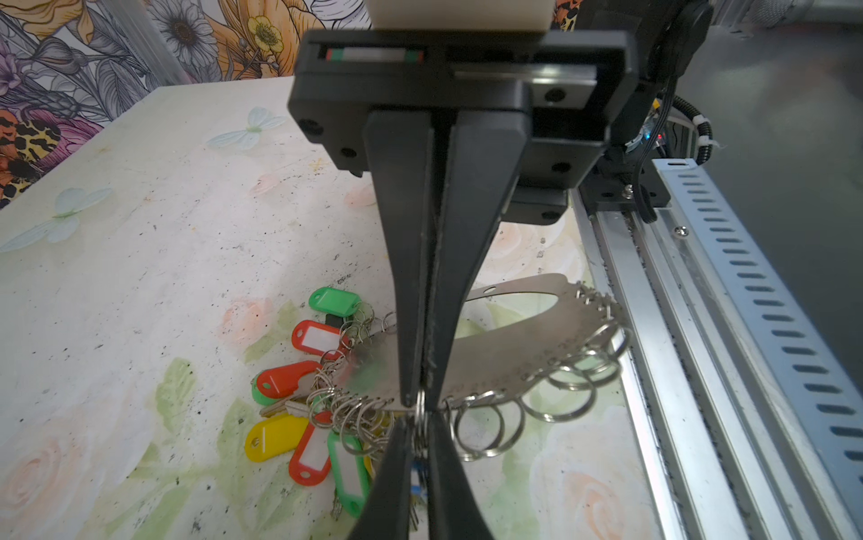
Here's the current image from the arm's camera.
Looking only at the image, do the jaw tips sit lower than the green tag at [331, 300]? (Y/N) Y
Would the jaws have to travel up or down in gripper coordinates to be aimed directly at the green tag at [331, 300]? down
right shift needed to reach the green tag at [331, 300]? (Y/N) N
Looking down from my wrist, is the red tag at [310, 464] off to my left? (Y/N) Y
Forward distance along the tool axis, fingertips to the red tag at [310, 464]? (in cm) 4.5 cm
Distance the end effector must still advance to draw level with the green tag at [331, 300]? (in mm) 130 mm
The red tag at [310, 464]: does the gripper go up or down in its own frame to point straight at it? down
